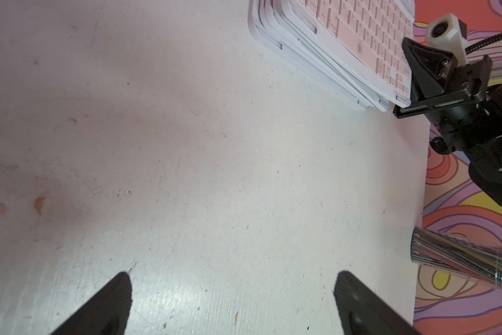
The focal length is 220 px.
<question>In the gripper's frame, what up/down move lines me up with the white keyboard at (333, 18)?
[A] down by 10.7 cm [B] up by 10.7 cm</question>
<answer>B</answer>
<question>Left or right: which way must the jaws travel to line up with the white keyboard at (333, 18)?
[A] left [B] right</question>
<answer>B</answer>
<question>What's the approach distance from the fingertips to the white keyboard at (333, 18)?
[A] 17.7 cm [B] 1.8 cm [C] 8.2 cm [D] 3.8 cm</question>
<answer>A</answer>
